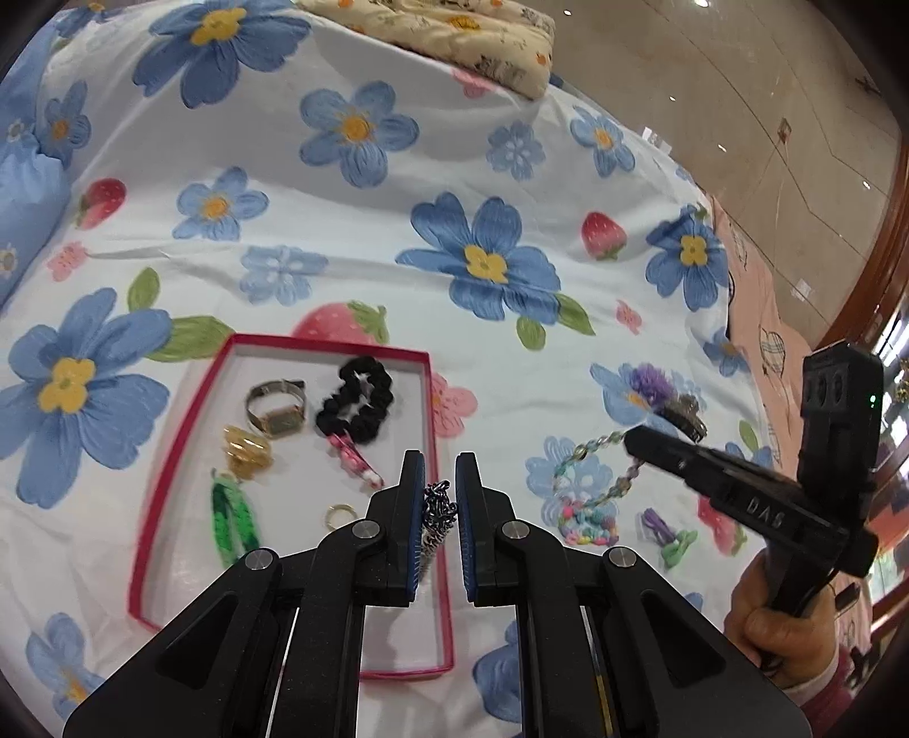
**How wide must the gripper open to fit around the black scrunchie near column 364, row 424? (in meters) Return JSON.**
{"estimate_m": 0.050}

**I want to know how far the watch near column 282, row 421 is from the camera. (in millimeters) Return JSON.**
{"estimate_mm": 274}

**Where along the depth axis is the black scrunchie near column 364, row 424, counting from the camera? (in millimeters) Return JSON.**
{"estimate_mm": 290}

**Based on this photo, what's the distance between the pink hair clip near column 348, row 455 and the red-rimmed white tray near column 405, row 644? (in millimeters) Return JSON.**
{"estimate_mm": 152}

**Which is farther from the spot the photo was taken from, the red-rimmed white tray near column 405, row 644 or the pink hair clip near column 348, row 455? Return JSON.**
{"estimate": "pink hair clip"}

